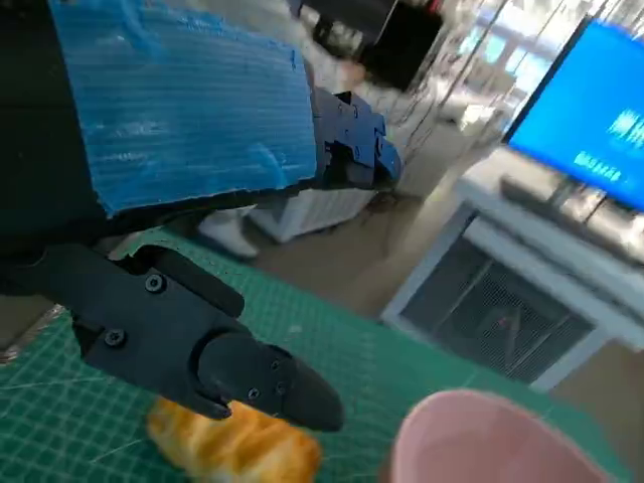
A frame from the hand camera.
The camera sees the golden bread located at [232, 448] at a depth of 22.6 centimeters.
In camera coordinates, pixel [362, 312] has a depth of 144.2 centimeters.
Comparing pixel [188, 446] and pixel [276, 210], the more distant object is pixel [276, 210].
The difference in camera distance, pixel [414, 32] minus pixel [222, 460], is 132.5 centimeters.
Taking depth into account, the golden bread located at [232, 448] and pixel [189, 464] are 2.9 centimeters apart.
From the lens, pixel [189, 464] is about 22.9 centimeters away.
Relative to the camera, pixel [296, 435] sits at a depth of 24.8 centimeters.
